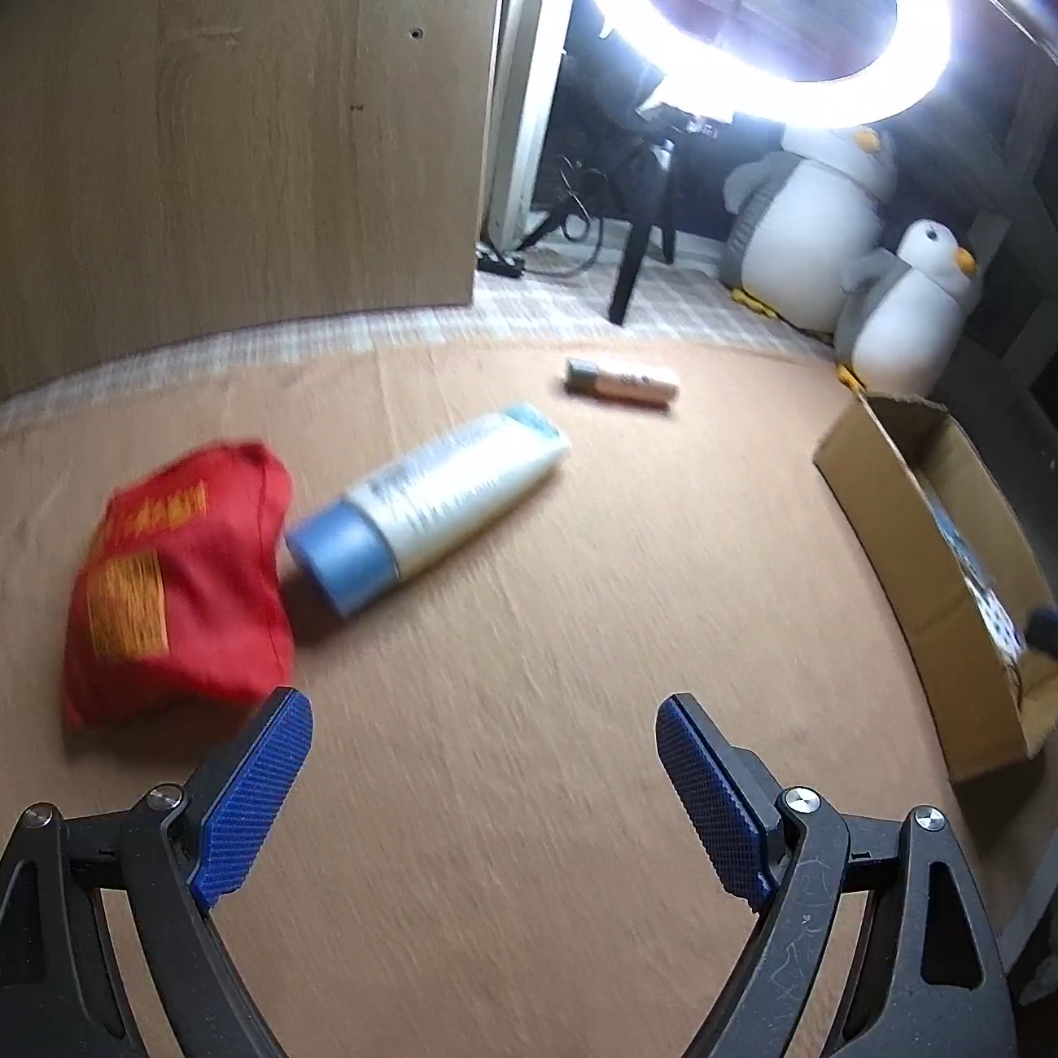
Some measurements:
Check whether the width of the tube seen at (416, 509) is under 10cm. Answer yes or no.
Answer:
Yes.
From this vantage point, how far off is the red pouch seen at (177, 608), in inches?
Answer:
It's 5.9in away.
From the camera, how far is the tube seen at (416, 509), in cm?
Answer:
Somewhere near 20.0cm.
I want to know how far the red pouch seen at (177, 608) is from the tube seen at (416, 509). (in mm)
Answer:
About 101mm apart.
